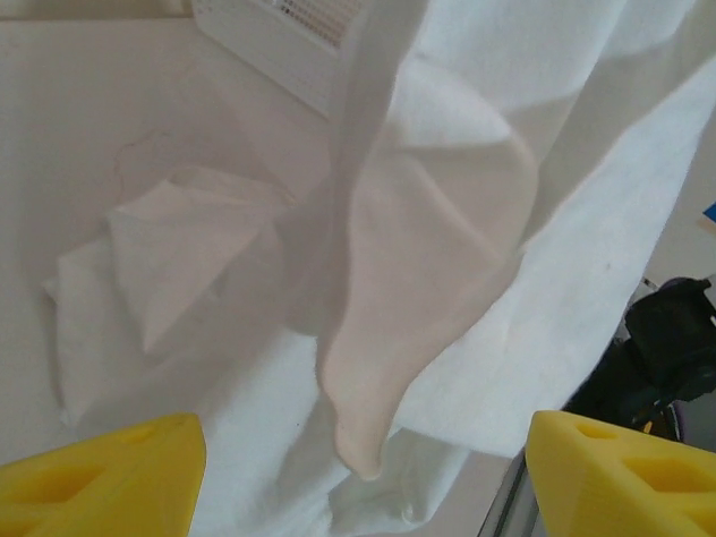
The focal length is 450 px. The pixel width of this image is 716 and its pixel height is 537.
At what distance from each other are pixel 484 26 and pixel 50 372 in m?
0.32

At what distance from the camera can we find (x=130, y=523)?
0.221 feet

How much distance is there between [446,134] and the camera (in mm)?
92

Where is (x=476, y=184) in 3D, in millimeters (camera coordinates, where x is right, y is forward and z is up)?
(25, 95, 18)

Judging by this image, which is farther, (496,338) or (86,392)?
(86,392)

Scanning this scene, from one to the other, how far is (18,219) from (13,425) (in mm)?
170

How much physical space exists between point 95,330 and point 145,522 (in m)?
0.29

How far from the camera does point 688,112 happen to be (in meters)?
0.10

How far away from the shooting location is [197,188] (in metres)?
0.44

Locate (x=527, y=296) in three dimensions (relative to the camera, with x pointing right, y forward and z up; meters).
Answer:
(0.043, 0.113, -0.007)

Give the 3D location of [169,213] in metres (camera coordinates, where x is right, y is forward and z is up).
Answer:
(-0.174, 0.410, 0.051)

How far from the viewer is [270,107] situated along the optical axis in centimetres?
59.4

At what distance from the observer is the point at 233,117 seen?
54.7cm

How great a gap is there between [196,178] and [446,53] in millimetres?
408

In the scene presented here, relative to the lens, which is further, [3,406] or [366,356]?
[3,406]

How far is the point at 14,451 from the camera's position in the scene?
0.26m

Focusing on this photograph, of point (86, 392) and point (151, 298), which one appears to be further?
point (151, 298)

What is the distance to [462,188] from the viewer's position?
0.10 m

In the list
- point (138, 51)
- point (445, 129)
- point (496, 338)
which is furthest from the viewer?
point (138, 51)

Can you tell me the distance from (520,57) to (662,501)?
0.277ft

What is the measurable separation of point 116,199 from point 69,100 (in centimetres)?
14.9

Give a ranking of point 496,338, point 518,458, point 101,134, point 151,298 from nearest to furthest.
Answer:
point 496,338 → point 151,298 → point 518,458 → point 101,134

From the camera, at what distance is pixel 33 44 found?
0.49 meters
